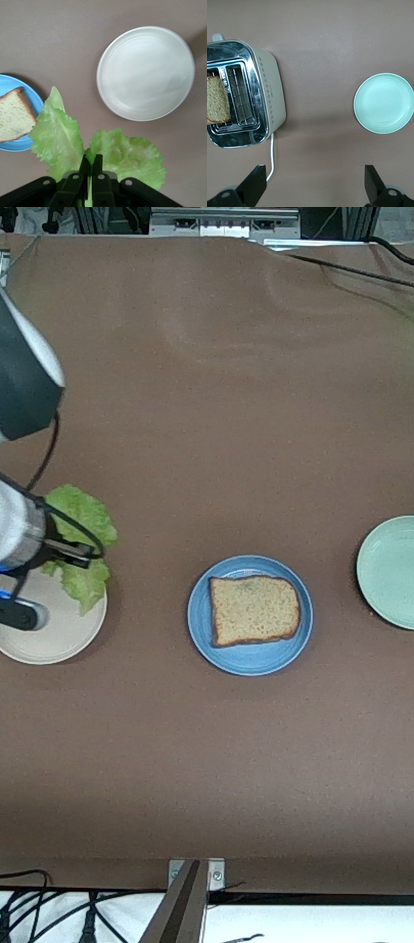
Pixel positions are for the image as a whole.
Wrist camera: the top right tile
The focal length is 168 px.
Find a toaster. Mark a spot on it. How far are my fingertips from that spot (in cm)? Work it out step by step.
Where the fingertips would meet: pixel (316, 168), depth ≈ 16.4 cm
Toaster: pixel (269, 97), depth ≈ 41.7 cm
Forward = object depth - fingertip depth = 41.7 - 16.4 = 25.3 cm
Right of the fingertips ≈ -13.3 cm
Down from the fingertips ≈ -8.1 cm
Straight-line distance = sqrt(forward^2 + right^2 + down^2) = sqrt(25.3^2 + (-13.3)^2 + (-8.1)^2) = 29.7 cm
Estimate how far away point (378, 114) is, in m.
0.562
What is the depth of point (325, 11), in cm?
51.7
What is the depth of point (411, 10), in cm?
51.2
